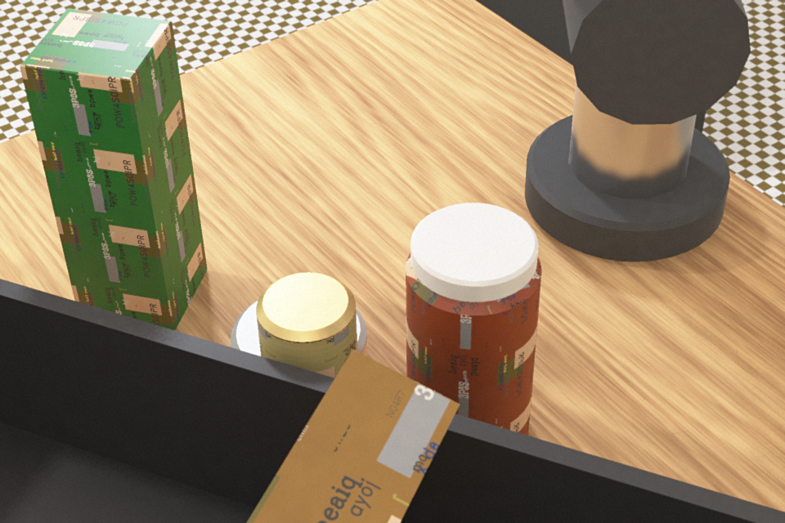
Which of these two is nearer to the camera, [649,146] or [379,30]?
[649,146]

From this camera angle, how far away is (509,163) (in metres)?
1.013

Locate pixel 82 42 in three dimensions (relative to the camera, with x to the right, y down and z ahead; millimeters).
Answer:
(-180, -128, 778)

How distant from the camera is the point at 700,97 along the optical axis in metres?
0.846

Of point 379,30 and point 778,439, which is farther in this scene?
point 379,30

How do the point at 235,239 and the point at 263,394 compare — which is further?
the point at 235,239

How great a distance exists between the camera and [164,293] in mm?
856

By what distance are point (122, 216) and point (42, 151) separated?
6.1cm

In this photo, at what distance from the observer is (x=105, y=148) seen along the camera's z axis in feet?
2.580

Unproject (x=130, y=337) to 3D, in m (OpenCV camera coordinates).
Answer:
(-0.140, 0.040, 0.711)

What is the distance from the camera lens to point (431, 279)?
699 millimetres

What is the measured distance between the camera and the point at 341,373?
584 millimetres

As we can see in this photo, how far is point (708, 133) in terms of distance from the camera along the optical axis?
2446 millimetres

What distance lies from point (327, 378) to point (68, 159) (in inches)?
9.16

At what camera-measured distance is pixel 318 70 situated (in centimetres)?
111.2

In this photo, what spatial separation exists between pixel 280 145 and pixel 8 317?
0.339 meters

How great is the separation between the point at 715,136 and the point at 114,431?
1.852 meters

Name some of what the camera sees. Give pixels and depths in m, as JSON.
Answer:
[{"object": "box", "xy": [118, 163], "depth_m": 0.791}]
